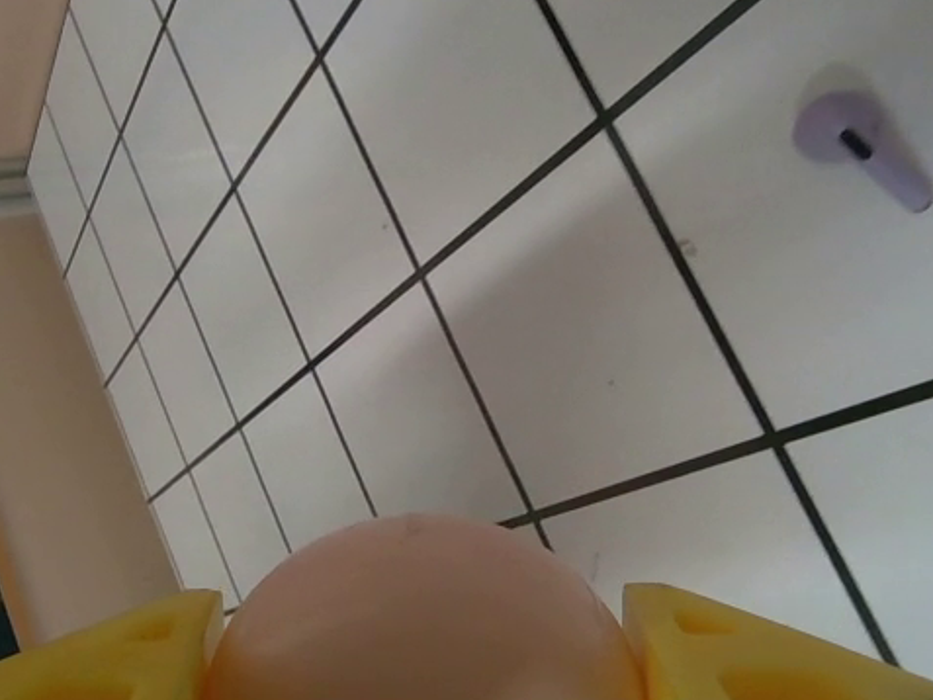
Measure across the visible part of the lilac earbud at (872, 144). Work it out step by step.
Physical span: about 2.7 cm
Opposite edges: (804, 109), (915, 167)
Span in the image = sqrt((915 - 804)^2 + (167 - 109)^2) = 125 px
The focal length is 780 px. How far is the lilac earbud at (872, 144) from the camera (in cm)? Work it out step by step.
Depth = focal length * physical span / span in the image = 780 * 2.7 / 125 = 16.8 cm
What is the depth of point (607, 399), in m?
0.24
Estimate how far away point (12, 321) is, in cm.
67.2
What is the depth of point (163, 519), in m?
0.59
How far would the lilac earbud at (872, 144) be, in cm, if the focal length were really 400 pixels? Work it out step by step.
Depth = focal length * physical span / span in the image = 400 * 2.7 / 125 = 8.6 cm
